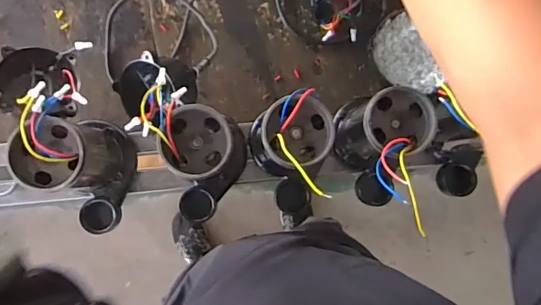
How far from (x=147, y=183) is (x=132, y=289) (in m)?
0.874

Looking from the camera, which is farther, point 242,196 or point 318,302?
point 242,196

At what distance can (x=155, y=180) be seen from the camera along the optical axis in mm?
712

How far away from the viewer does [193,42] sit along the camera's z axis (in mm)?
726

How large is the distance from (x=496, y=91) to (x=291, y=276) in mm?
229

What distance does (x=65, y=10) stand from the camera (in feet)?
2.341

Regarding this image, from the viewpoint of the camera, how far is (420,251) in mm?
1472

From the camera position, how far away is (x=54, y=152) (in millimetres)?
530

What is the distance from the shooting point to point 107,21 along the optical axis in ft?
2.361

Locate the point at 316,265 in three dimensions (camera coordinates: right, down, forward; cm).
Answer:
(4.5, 11.0, 42.3)

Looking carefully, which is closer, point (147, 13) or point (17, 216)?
point (147, 13)

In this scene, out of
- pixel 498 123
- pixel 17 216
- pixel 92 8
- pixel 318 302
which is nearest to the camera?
pixel 498 123

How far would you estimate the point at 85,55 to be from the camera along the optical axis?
2.322 feet

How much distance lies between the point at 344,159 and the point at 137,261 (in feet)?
3.291

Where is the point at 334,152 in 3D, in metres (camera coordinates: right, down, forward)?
(0.104, 0.001, 0.709)

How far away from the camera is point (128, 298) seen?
1439 mm

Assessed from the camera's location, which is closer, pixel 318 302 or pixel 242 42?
pixel 318 302

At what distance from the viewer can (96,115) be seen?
71.6 centimetres

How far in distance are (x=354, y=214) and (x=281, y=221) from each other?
0.241 meters

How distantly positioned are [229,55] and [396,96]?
0.295 meters

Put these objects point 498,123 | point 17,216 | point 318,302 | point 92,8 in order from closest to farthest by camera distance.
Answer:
point 498,123 < point 318,302 < point 92,8 < point 17,216

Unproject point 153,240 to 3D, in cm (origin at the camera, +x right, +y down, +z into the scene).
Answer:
(-38.9, 29.3, 145.4)

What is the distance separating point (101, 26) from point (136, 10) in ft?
0.207
